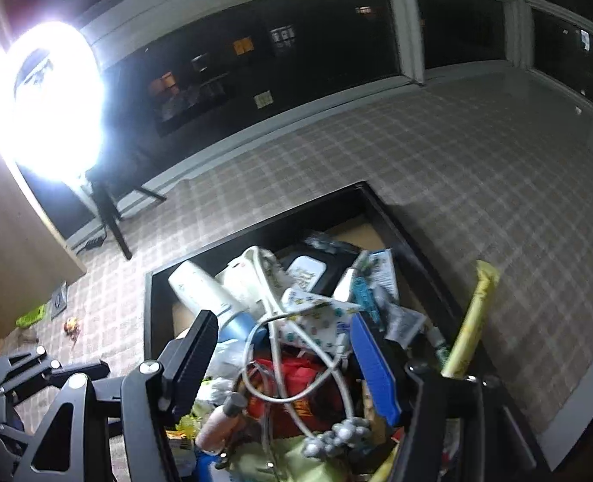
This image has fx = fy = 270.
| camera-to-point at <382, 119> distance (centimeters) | 50.8 |
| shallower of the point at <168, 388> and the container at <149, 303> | point at <168, 388> |
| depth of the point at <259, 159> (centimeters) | 51.2 |
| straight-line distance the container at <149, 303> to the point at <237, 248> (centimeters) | 13.6 |
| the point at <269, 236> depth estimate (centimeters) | 33.5 |
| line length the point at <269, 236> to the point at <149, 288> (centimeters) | 17.6 |
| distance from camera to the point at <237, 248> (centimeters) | 33.3 |
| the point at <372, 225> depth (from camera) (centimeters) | 33.6 |
